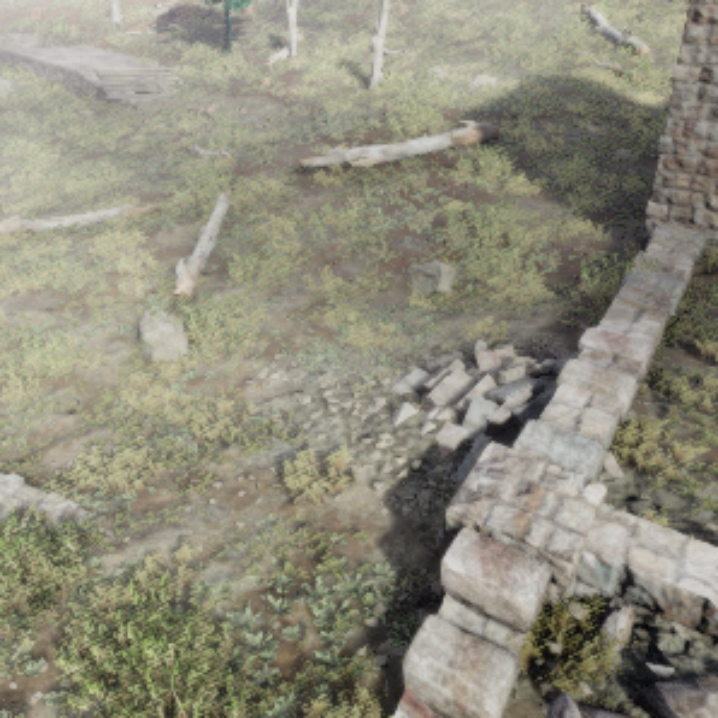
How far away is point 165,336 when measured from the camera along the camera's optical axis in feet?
44.3

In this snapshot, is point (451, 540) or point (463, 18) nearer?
point (451, 540)

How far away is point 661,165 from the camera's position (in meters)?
15.0

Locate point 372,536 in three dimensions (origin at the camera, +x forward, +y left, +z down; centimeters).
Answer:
(928, -11, 203)

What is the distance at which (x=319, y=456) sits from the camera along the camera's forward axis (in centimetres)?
1064

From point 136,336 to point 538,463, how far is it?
8369 mm

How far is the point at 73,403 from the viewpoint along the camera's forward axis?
12572mm

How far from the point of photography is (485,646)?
726 cm

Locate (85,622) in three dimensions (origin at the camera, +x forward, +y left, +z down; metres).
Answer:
(7.70, 2.74, 2.59)

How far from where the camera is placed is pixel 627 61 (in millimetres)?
26517

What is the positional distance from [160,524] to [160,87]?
25.0 meters

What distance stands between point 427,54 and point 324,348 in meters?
20.8

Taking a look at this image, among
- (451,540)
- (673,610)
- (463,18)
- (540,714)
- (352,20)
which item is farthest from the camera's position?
(352,20)

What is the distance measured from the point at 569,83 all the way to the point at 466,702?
21.3 meters

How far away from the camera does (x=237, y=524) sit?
9522 mm

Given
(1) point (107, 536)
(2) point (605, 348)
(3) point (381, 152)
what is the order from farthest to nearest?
(3) point (381, 152) → (2) point (605, 348) → (1) point (107, 536)

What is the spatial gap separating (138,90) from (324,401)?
74.6 ft

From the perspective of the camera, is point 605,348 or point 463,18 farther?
point 463,18

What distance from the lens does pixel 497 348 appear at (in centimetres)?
1304

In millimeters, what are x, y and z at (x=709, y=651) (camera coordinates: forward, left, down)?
(7322, -3040, 2530)

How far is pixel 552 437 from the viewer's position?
9.09 meters

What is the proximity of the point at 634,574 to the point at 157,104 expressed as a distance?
26440 mm
